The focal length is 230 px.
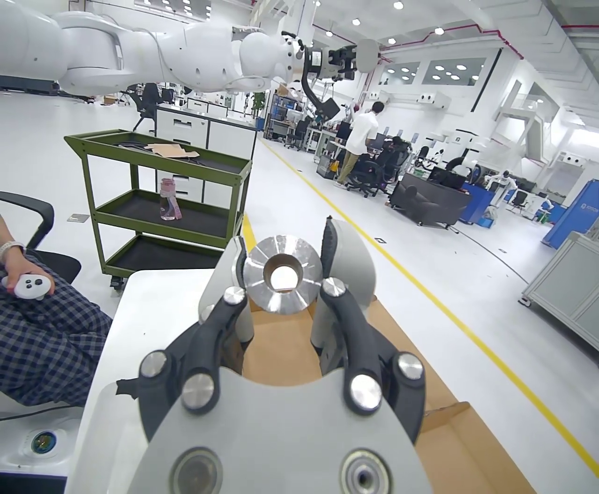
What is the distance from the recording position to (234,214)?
3.259ft

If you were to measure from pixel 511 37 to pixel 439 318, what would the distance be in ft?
14.488

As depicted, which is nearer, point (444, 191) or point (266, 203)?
point (266, 203)

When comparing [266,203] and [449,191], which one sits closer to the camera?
[266,203]

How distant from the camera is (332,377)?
62 millimetres

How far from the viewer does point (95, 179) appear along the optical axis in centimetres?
205.7

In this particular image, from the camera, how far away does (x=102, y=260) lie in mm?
1044

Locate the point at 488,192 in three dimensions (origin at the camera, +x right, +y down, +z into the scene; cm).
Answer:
(328.2, -75.4, 363.2)

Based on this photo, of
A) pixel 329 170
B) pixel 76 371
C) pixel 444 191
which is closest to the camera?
pixel 76 371

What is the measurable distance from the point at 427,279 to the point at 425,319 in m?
0.596

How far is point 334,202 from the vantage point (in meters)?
3.165

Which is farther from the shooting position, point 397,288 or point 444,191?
point 444,191

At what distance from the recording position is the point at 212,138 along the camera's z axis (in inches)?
64.20

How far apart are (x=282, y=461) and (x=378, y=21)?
6863 mm

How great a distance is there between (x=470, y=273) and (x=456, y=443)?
2494 millimetres

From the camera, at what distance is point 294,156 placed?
17.250 feet

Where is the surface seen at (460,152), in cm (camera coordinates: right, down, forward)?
(235.0, -120.5, 306.8)

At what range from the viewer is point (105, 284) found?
1.139 m

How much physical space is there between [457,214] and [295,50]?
3.789m

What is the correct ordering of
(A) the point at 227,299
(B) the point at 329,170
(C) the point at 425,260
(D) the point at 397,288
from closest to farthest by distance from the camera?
(A) the point at 227,299, (D) the point at 397,288, (C) the point at 425,260, (B) the point at 329,170

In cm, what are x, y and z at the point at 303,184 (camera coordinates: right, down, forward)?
(12.1, -84.2, 354.0)

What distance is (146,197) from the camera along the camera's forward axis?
122.7cm
